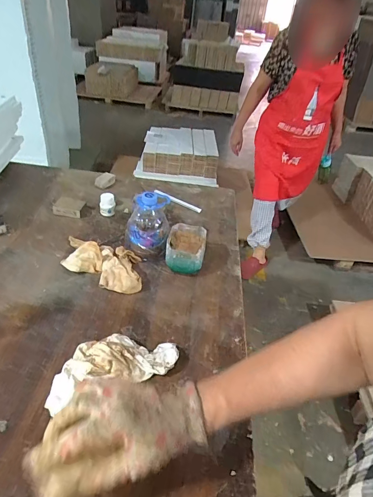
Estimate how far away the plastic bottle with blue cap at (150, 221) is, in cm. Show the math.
Edges: (156, 193), (140, 256)
Physical size ≈ 13.8 cm
Apparent size = √((156 − 140)² + (256 − 193)²) = 65 px
Focal length ≈ 340 px
Distance = focal length × physical size ÷ apparent size = 340 × 13.8 ÷ 65 = 72.2 cm
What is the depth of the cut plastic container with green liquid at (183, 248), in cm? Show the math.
Edges: (185, 223), (185, 274)
Physical size ≈ 10.7 cm
Apparent size = 274 − 223 = 51 px
Distance = focal length × physical size ÷ apparent size = 340 × 10.7 ÷ 51 = 71.3 cm
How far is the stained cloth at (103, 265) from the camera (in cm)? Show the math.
Edges: (61, 261), (142, 288)
Physical size ≈ 17.3 cm
Apparent size = √((142 − 61)² + (288 − 261)²) = 85 px
Distance = focal length × physical size ÷ apparent size = 340 × 17.3 ÷ 85 = 69.2 cm
